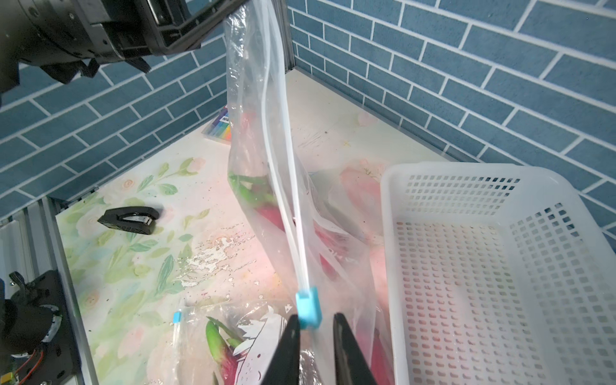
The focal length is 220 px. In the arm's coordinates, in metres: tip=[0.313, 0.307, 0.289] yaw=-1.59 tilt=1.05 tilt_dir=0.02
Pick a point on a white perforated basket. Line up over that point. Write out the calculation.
White perforated basket: pixel (501, 260)
Going straight down, the gripper lands at: (312, 323)
Gap right in the picture ≈ 0.301 m
Gap up in the picture ≈ 0.116 m
Picture right, in the arm's axes = (cos(yaw), sin(yaw)) = (cos(-1.59), sin(-1.59)) = (-0.019, -1.000)
Picture up, in the arm's axes = (-sin(yaw), cos(yaw)) = (1.000, -0.019)
Move = gap right * picture right + gap up * picture up = 0.301 * (-0.019, -1.000) + 0.116 * (1.000, -0.019) = (0.110, -0.303) m
New position = tip + move = (0.313, 0.307) + (0.110, -0.303) = (0.423, 0.004) m
Distance to move = sqrt(0.110^2 + (-0.303)^2) = 0.322 m
Lined up already (within 0.02 m)? 0.322 >= 0.02, so no
